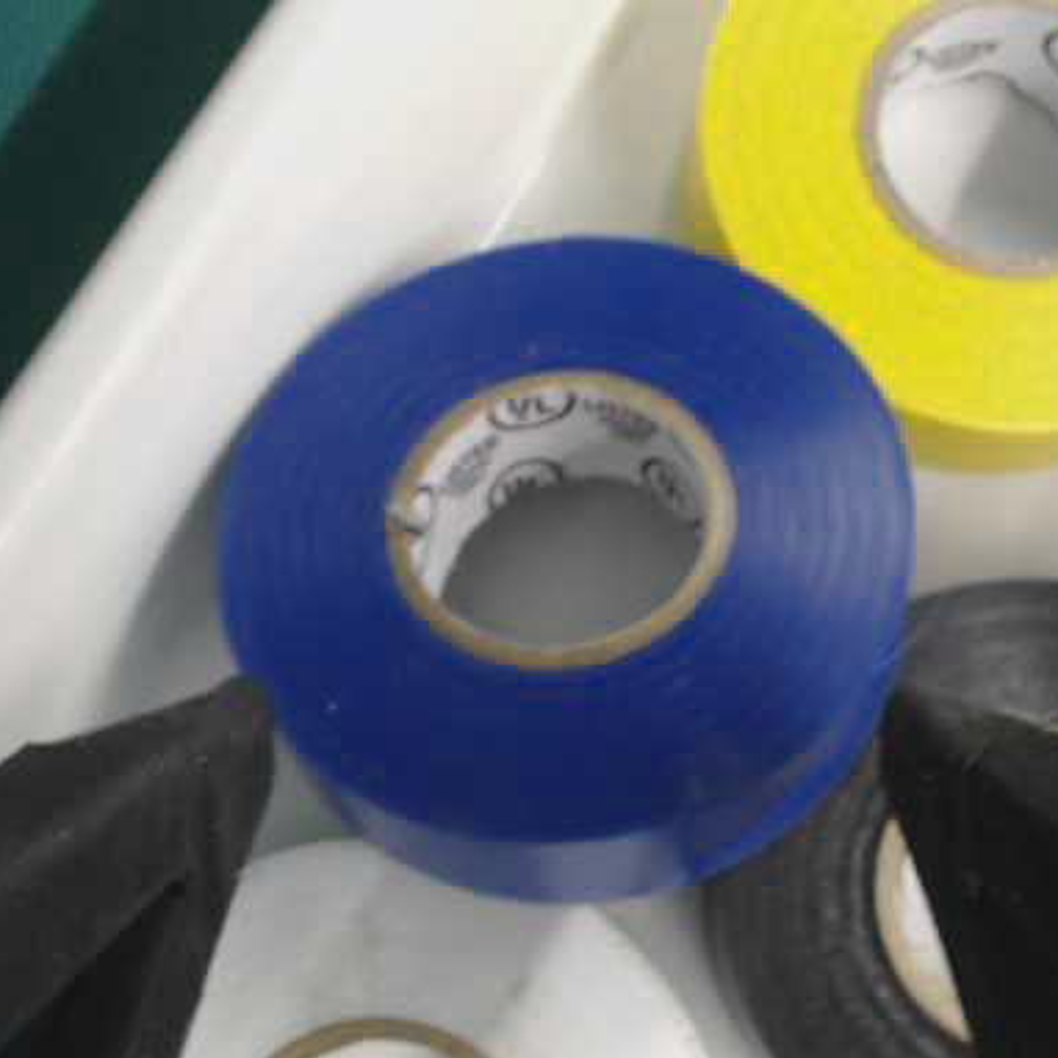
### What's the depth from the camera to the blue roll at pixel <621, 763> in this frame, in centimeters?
Measured from the camera, the blue roll at pixel <621, 763> is 17.0 centimeters away.

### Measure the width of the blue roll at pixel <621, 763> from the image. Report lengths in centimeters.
Width-wise, the blue roll at pixel <621, 763> comes in at 7.0 centimeters.

